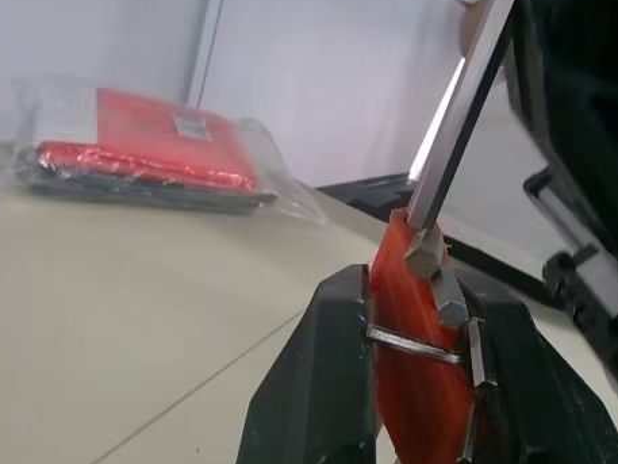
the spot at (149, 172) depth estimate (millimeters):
531
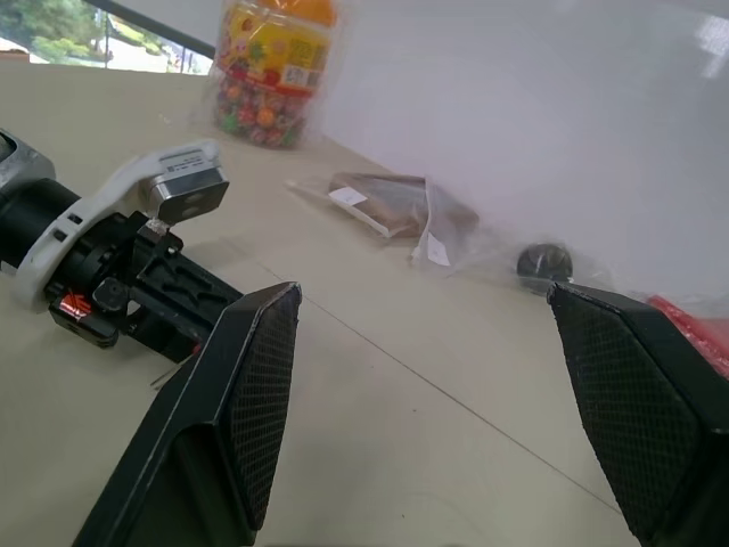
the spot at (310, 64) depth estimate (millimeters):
598
